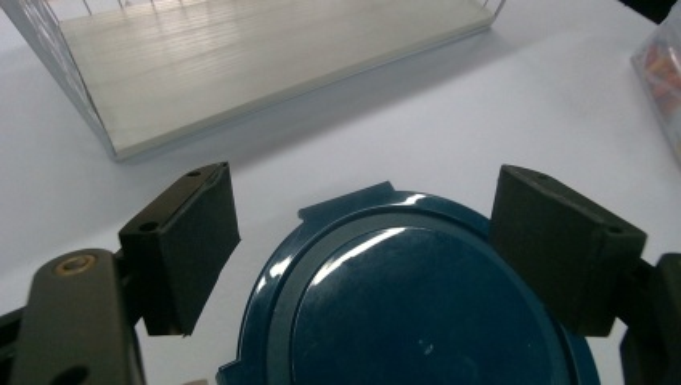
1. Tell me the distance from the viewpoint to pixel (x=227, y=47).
29.8 centimetres
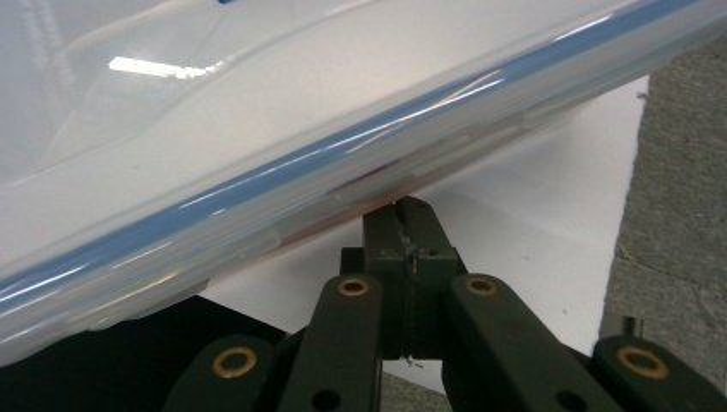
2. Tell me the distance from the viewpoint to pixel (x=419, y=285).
7.9 centimetres
